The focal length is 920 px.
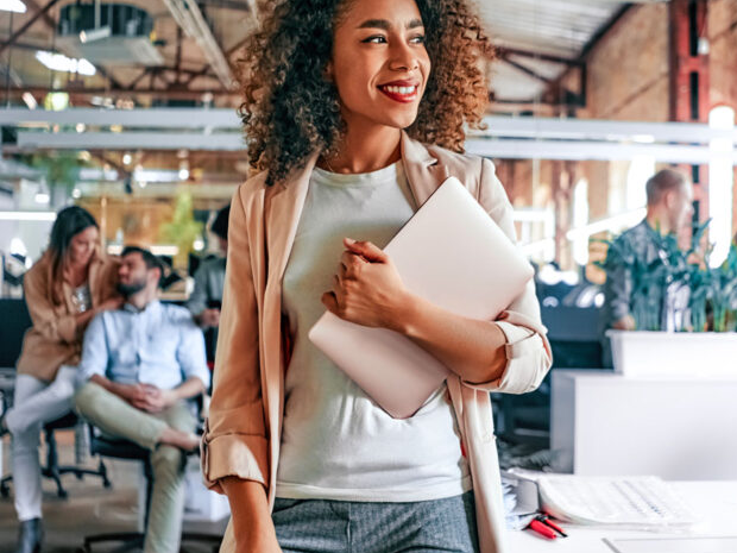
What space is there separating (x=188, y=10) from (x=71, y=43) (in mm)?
2724

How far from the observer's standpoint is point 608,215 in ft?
37.7

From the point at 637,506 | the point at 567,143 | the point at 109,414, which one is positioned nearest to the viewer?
the point at 637,506

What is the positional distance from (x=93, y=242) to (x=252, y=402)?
339cm

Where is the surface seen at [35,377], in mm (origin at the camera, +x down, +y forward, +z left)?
(459, 4229, 1504)

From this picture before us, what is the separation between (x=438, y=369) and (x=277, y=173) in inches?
12.8

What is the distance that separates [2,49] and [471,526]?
11.8 meters

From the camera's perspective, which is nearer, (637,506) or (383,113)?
(383,113)

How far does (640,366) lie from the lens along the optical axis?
289 centimetres

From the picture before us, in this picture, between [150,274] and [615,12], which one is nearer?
[150,274]

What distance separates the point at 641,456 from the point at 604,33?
9940 millimetres

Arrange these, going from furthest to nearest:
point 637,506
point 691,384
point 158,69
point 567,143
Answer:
point 158,69
point 567,143
point 691,384
point 637,506

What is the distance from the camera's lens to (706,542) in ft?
4.59

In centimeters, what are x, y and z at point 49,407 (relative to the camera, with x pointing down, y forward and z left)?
(58, 412, 141)

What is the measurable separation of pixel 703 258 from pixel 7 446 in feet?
17.8

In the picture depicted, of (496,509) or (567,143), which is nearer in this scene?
(496,509)

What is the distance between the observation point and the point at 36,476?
4.08 m

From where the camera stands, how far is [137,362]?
3959 mm

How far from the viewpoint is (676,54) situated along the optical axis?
9.04m

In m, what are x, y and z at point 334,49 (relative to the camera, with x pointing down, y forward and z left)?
(-0.28, 1.17, 0.04)

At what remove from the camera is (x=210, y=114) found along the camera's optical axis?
7.48 metres

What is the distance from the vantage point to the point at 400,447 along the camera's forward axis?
1041 millimetres

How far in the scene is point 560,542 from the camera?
4.60 feet
